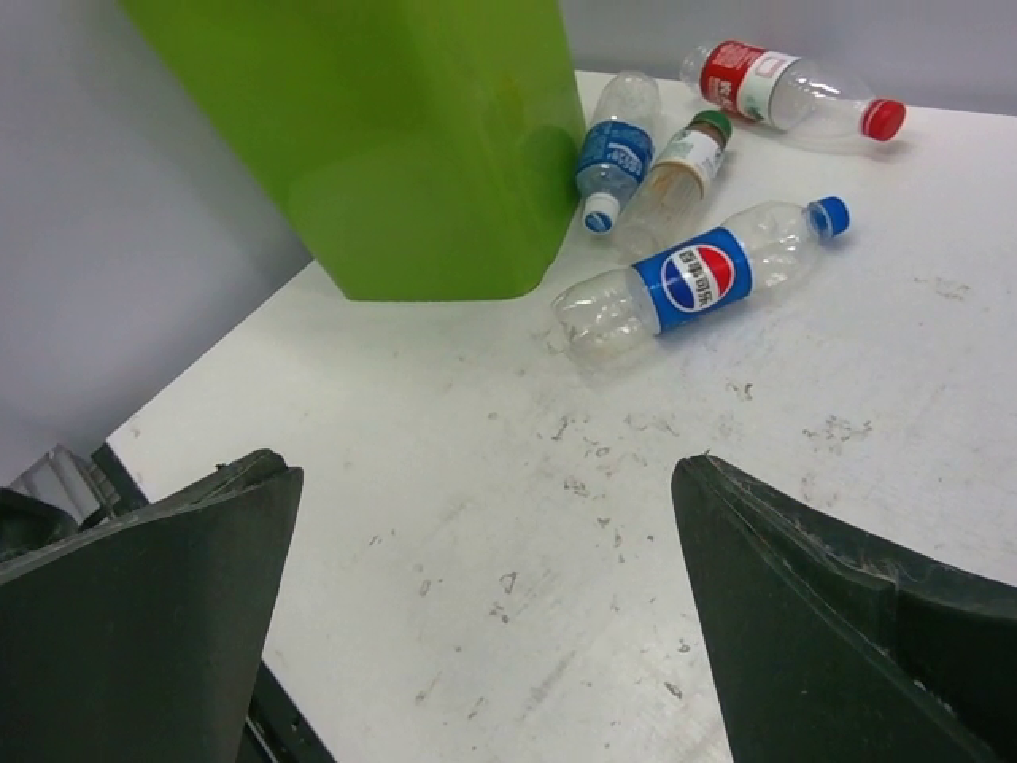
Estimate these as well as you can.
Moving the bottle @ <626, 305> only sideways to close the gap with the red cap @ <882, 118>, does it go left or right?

right

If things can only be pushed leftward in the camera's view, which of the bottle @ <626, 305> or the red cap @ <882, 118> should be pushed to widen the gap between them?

the bottle

